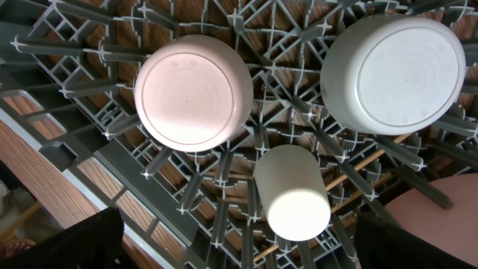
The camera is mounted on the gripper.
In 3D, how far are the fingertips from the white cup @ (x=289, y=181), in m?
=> 0.131
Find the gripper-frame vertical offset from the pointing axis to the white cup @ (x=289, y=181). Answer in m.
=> 0.061 down
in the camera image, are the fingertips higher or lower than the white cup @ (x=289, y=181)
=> lower
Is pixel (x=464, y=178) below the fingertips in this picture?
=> no
